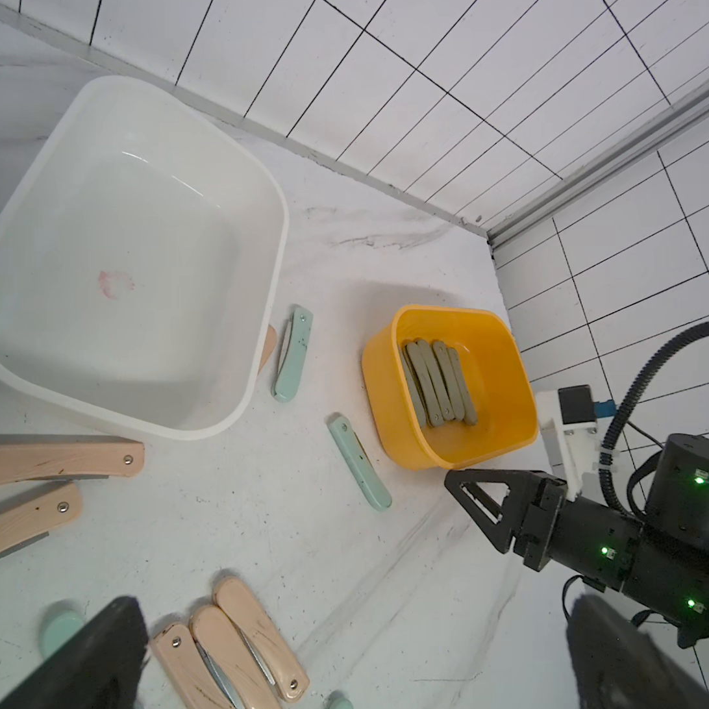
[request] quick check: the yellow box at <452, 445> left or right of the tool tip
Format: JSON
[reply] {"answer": "right"}
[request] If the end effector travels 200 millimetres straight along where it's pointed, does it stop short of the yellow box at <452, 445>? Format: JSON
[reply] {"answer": true}
